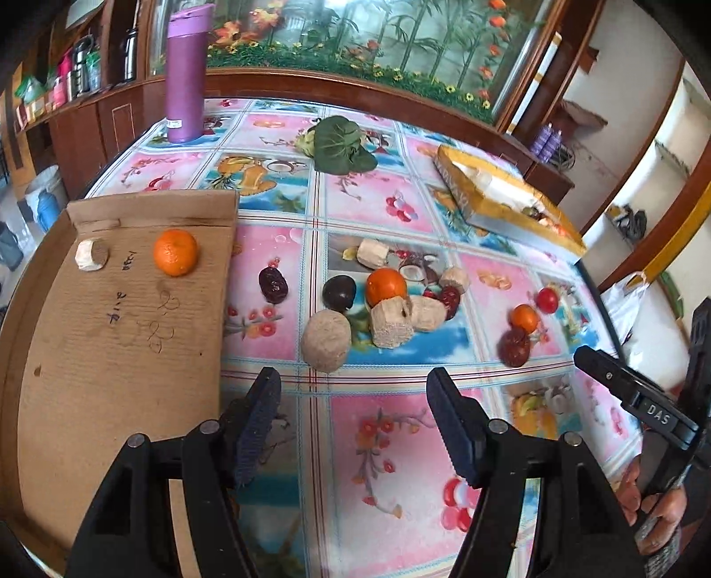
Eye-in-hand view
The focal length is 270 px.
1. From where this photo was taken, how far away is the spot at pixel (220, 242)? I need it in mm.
I'd say 210 mm.
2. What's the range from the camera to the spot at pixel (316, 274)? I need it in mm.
The depth is 222 mm.
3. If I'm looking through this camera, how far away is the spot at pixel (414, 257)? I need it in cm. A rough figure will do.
26 cm from the camera.
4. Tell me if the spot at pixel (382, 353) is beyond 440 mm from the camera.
no
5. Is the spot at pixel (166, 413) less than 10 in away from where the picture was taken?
yes
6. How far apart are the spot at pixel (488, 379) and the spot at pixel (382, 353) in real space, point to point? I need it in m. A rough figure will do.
Somewhere around 0.10 m.
